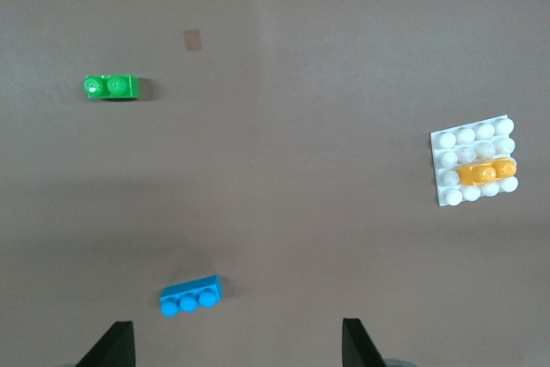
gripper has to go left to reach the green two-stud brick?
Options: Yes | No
Yes
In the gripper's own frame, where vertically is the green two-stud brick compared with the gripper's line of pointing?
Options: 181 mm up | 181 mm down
181 mm up
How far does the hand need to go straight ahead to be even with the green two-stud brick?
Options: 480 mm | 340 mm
340 mm
